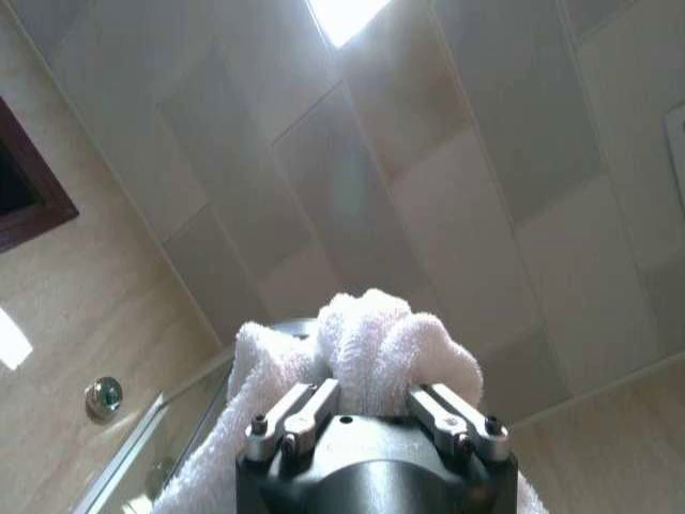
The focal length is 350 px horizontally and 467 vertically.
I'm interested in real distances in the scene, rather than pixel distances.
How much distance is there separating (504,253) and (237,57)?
1006 mm

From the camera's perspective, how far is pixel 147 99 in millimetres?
1196

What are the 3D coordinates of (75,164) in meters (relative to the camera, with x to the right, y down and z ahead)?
(-0.939, -0.244, 1.187)

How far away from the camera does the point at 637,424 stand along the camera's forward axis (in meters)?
1.113

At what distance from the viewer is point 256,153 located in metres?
1.198

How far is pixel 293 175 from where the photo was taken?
1.201 metres

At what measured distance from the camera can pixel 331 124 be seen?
3.725 ft

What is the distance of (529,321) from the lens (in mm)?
1227

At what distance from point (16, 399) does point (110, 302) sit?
323 millimetres

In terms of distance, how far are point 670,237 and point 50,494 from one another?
5.930 ft

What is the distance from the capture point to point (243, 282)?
1.351 meters

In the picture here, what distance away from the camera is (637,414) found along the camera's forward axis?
44.59 inches

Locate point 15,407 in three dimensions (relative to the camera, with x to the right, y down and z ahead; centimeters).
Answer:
(-81.3, 27.4, 84.1)

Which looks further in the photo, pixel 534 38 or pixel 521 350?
pixel 521 350

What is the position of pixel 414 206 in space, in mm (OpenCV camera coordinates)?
(227, -135, 1171)

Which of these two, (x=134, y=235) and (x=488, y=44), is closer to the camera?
(x=488, y=44)

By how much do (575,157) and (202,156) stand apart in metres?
1.217

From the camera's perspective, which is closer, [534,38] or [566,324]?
[534,38]

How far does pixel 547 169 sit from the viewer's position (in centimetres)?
106.9

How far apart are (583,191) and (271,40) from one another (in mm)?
1034

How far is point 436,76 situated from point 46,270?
1227 millimetres
